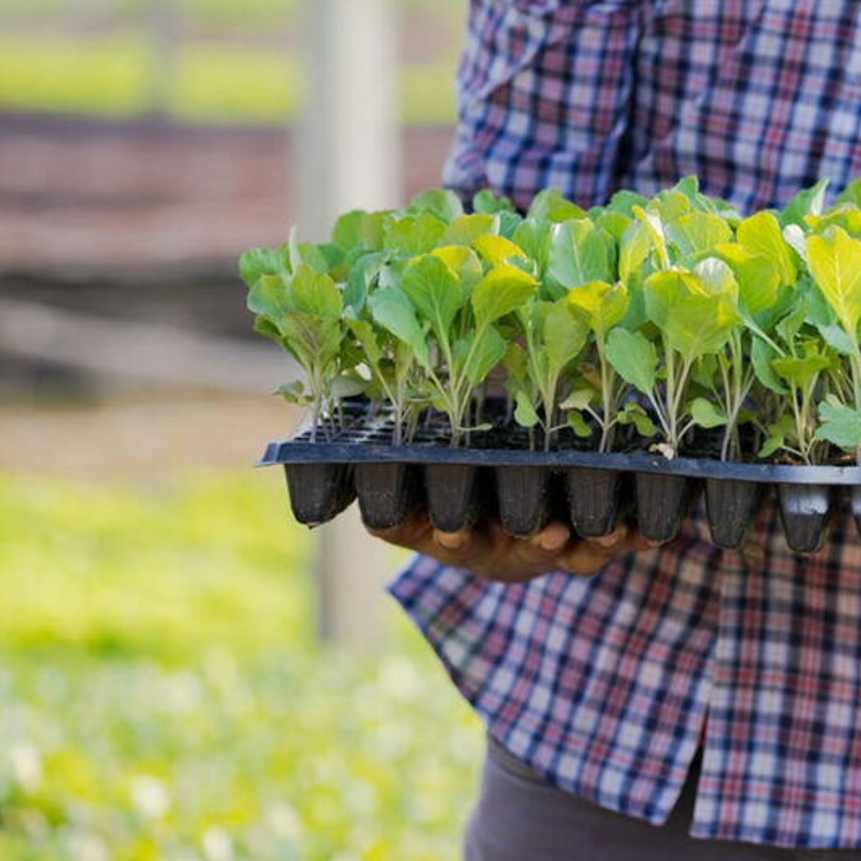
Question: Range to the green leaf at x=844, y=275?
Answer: 136.7 centimetres

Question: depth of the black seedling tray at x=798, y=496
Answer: 140.3 centimetres

